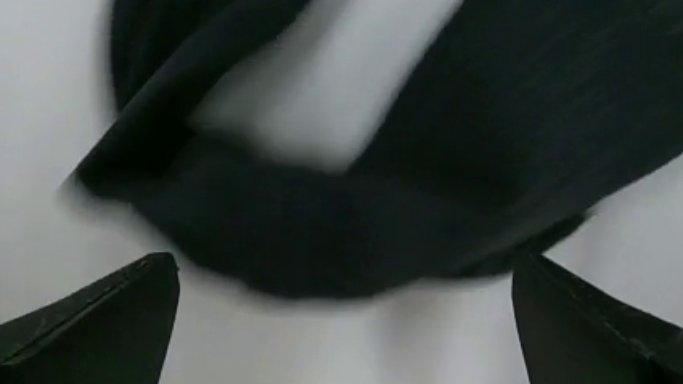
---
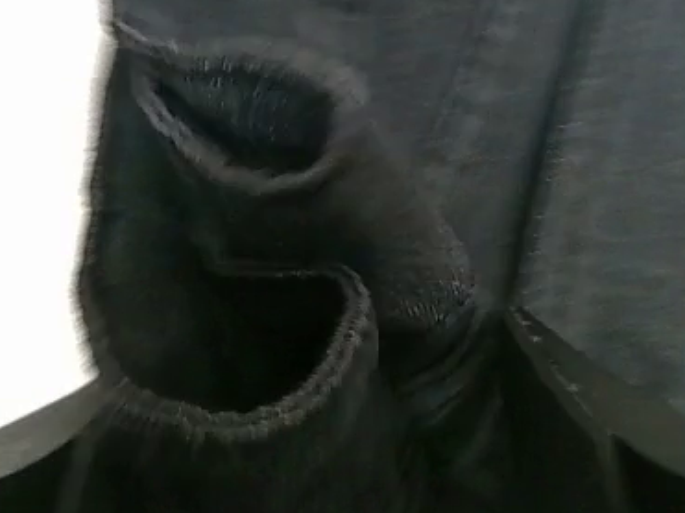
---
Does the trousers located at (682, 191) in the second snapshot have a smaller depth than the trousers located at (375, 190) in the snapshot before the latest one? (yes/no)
Yes.
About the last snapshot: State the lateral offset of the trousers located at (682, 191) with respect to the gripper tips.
7.5 cm to the right.
